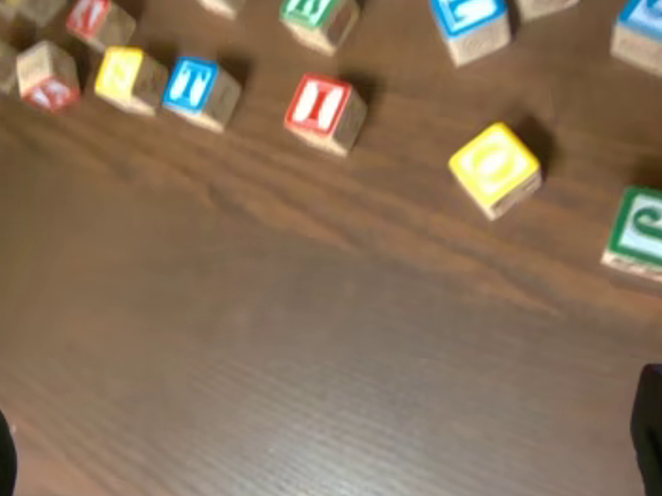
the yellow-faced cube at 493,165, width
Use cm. Approximately 3.3 cm.
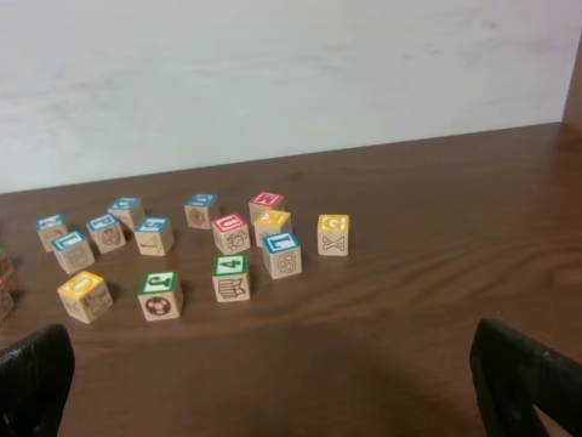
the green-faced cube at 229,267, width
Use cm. Approximately 3.0 cm.
